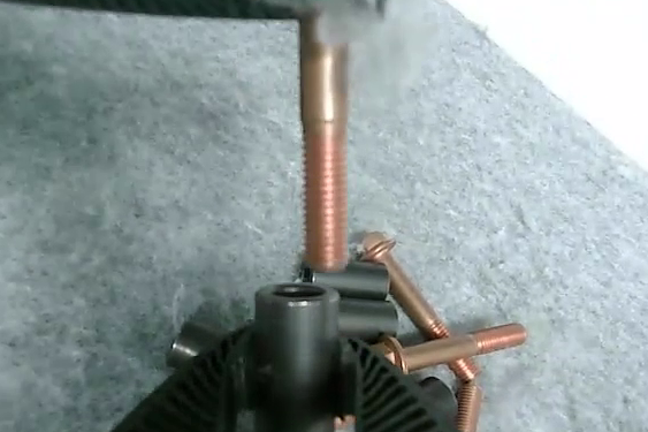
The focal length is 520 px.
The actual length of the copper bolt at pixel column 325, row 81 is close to 5.1 centimeters.
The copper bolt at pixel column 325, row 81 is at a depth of 10.9 centimeters.
